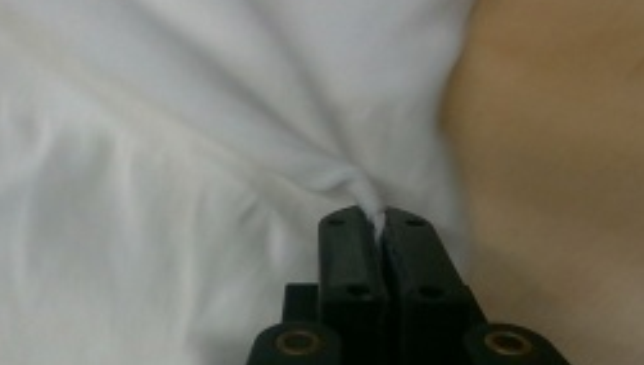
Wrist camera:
Checking point (511, 224) against point (152, 240), the one with less depth is point (511, 224).
Seen from the camera, point (239, 194) lies at a depth of 13.1 centimetres.
The depth of point (514, 65) is 13.3 centimetres.
Straight-line distance, point (34, 183) to point (511, 224): 11.9 centimetres.
Point (270, 214) lies at roughly 12.7 centimetres from the camera.
Measured from the camera, point (406, 327) is 7.6 centimetres away.
Point (152, 240) lies at a distance from point (270, 214) of about 3.0 centimetres.
The estimated distance from point (239, 194) to point (514, 65) is 7.1 centimetres.
